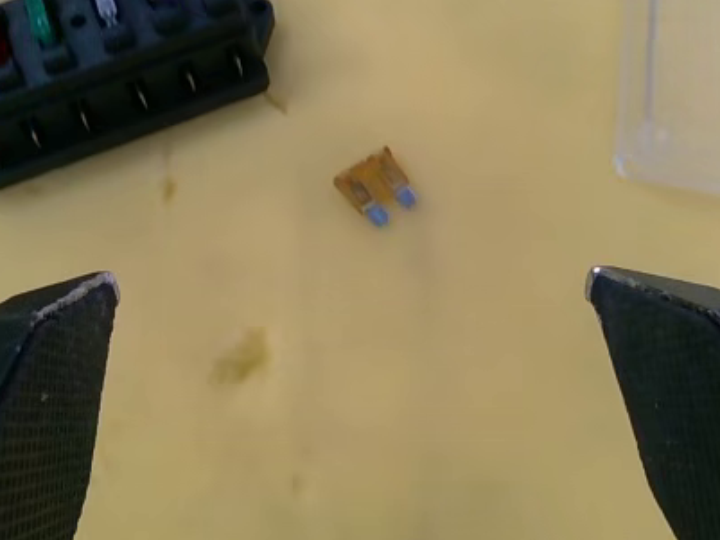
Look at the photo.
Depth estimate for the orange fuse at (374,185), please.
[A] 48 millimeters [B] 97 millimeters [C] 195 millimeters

C

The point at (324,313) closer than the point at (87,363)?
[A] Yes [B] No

B

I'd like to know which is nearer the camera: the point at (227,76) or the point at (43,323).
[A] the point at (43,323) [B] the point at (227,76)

A

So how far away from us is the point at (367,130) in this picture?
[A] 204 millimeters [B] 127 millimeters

A

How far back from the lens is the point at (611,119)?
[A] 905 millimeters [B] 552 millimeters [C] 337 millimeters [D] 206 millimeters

D

